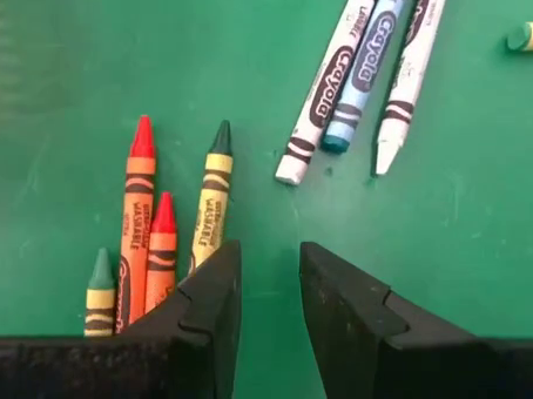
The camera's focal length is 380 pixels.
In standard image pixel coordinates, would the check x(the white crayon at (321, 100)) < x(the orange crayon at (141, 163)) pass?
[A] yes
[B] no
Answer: B
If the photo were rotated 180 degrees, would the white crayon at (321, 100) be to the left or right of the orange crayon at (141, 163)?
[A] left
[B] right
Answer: A
